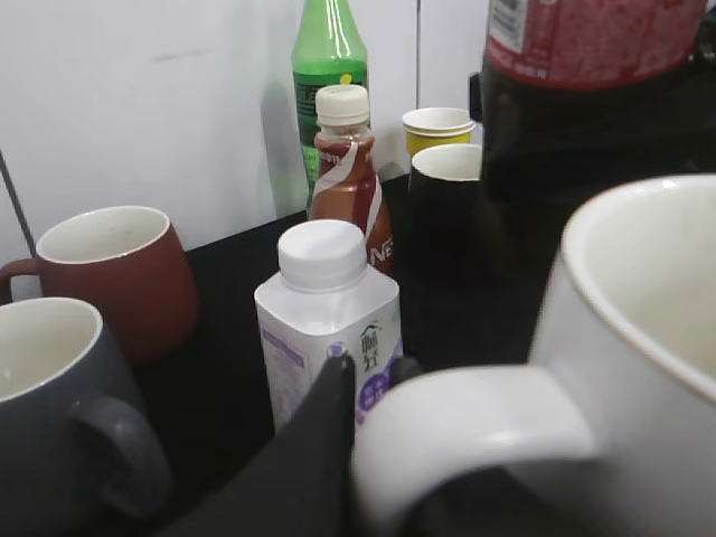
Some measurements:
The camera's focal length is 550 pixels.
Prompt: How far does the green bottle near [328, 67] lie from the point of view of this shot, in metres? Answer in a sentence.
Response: The green bottle near [328, 67] appears at a camera distance of 0.417 m.

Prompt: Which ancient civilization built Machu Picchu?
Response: Machu Picchu was built by the Inca in the 15th century.

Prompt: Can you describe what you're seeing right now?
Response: I see several mugs, paper cups and bottles on a black surface in front of a pale wall, with a white mug very close to me on the right and a red can at the top right.

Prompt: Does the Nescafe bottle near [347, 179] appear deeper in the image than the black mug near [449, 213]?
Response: No

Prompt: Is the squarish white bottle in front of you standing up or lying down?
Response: The squarish white bottle is standing upright.

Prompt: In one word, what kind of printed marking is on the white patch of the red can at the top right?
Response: Barcode

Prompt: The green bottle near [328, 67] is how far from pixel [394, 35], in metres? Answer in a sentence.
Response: The actual distance between pixel [394, 35] and the green bottle near [328, 67] is close to 0.164 m.

